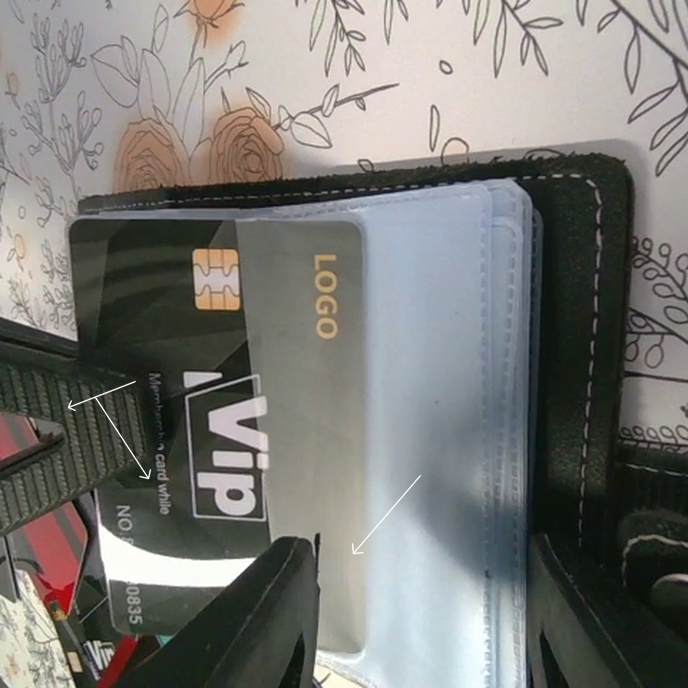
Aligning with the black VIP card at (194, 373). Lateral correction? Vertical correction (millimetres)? 45mm left, 18mm up
